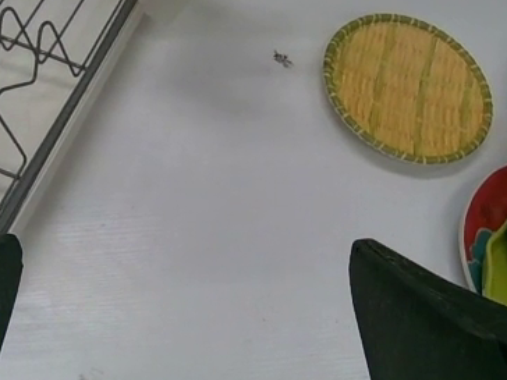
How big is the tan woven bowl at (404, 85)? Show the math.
Actual span ≈ 17.3 cm
Edges: (336, 35), (480, 143)
Apparent span = √((480 − 336)² + (143 − 35)²) = 180 px
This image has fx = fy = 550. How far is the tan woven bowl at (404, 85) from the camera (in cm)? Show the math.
Depth = focal length × actual span ÷ apparent span = 550 × 17.3 ÷ 180 = 52.9 cm
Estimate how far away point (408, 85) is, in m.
0.549
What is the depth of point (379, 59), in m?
0.554
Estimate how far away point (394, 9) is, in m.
0.602
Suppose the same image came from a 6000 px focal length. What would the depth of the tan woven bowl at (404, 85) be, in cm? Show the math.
Depth = focal length × actual span ÷ apparent span = 6000 × 17.3 ÷ 180 = 576.7 cm
